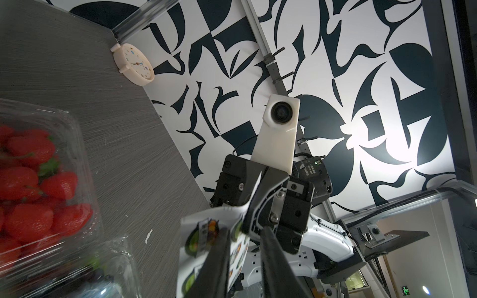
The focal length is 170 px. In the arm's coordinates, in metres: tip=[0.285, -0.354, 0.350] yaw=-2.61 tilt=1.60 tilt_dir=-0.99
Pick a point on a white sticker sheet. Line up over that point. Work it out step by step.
White sticker sheet: pixel (204, 232)
Spot straight below the gripper: (241, 237)
Offset right in the image ≈ -0.021 m
Offset up in the image ≈ -0.008 m (as if seen from straight overhead; perspective puts the point's pixel above the landing spot)
Image right, in the arm's axes = (cos(yaw), sin(yaw)) = (cos(-2.61), sin(-2.61)) = (-0.862, -0.507)
Image up, in the arm's axes = (-sin(yaw), cos(yaw)) = (0.507, -0.862)
Move = offset right × image right + offset up × image up = -0.021 × (-0.862, -0.507) + (-0.008) × (0.507, -0.862) = (0.014, 0.018) m
Target = tip + move = (0.285, -0.354) + (0.014, 0.018) = (0.299, -0.336) m
Length of the move = √(0.014² + 0.018²) = 0.023 m
Already lined up (within 0.02 m)? 0.023 ≥ 0.02, so no
